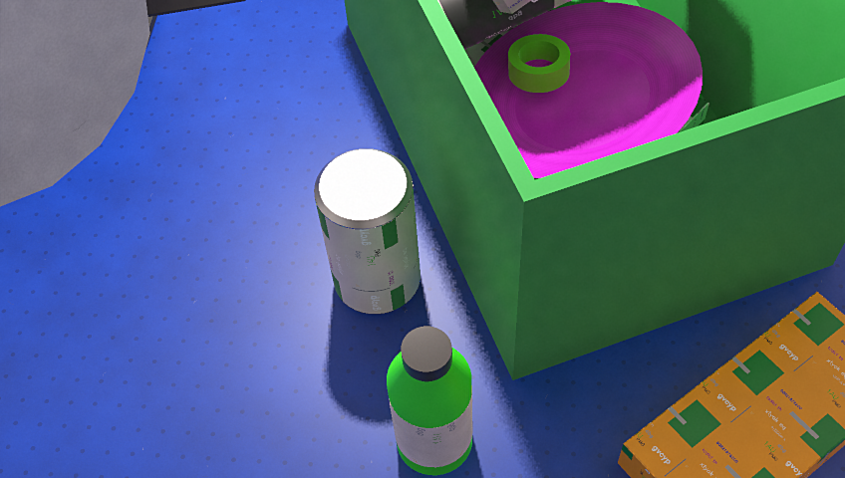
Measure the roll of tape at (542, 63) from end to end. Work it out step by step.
Actual span ≈ 4.7 cm
Opposite edges: (508, 63), (569, 63)
Apparent span = 569 − 508 = 61 px
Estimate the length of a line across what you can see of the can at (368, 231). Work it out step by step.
Actual span ≈ 6.3 cm
Opposite edges: (324, 238), (416, 224)
Apparent span = √((416 − 324)² + (238 − 224)²) = 93 px
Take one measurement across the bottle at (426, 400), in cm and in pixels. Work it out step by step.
Actual span ≈ 5.0 cm
Opposite edges: (390, 400), (471, 400)
Apparent span = 471 − 390 = 81 px
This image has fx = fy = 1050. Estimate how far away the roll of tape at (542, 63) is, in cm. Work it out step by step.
Depth = focal length × actual span / apparent span = 1050 × 4.7 / 61 = 80.9 cm
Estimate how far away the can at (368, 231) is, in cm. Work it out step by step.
Depth = focal length × actual span / apparent span = 1050 × 6.3 / 93 = 71.1 cm
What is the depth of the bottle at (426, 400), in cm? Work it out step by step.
Depth = focal length × actual span / apparent span = 1050 × 5.0 / 81 = 64.8 cm
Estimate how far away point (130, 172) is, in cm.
86.8
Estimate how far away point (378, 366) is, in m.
0.760
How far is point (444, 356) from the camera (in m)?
0.613
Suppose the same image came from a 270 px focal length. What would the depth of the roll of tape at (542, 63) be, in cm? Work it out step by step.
Depth = focal length × actual span / apparent span = 270 × 4.7 / 61 = 20.8 cm
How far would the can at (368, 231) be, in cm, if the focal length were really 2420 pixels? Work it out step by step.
Depth = focal length × actual span / apparent span = 2420 × 6.3 / 93 = 163.9 cm
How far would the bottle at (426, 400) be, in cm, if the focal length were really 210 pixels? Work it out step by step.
Depth = focal length × actual span / apparent span = 210 × 5.0 / 81 = 13.0 cm
